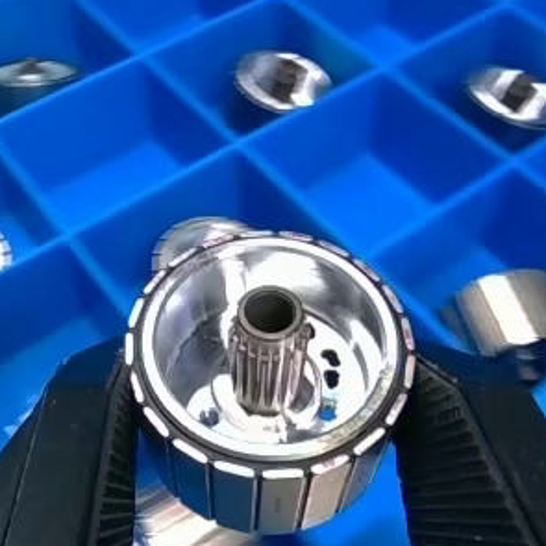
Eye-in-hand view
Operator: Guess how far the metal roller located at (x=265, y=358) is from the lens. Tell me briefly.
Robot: From the viewpoint of this photo, the metal roller located at (x=265, y=358) is 3.4 in away.
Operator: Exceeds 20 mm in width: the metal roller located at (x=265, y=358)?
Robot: yes
